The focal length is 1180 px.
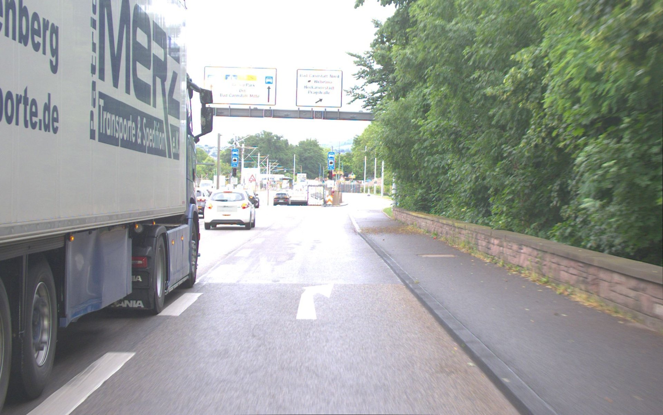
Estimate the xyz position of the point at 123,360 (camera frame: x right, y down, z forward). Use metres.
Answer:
(-1.80, 1.36, 10.32)

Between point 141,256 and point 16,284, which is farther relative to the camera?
point 141,256

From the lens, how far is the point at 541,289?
1678 centimetres

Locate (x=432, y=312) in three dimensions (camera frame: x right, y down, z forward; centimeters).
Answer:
(128, 134, 1468)

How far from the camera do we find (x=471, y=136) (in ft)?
103

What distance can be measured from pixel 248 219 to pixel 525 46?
62.3 feet

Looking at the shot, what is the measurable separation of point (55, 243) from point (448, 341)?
488 centimetres

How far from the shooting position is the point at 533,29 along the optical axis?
23770mm

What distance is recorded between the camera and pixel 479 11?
24319 millimetres

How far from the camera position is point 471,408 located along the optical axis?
8.25 meters

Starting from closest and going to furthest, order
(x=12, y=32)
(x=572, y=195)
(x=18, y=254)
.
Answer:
(x=12, y=32)
(x=18, y=254)
(x=572, y=195)

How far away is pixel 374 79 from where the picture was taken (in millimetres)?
53689

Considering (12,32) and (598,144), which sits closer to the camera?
(12,32)

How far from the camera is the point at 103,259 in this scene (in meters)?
10.2

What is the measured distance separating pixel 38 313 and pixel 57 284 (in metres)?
0.63

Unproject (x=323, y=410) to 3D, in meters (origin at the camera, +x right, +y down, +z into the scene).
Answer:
(-0.04, 1.43, 8.20)

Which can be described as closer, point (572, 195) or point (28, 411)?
point (28, 411)

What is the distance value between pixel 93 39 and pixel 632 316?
22.7 feet

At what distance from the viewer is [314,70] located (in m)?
66.8

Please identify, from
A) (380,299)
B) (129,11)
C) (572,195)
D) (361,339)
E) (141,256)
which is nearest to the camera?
(129,11)

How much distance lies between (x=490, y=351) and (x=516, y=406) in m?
2.31

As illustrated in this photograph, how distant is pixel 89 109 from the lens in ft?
29.9

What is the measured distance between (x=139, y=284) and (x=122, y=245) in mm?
1674
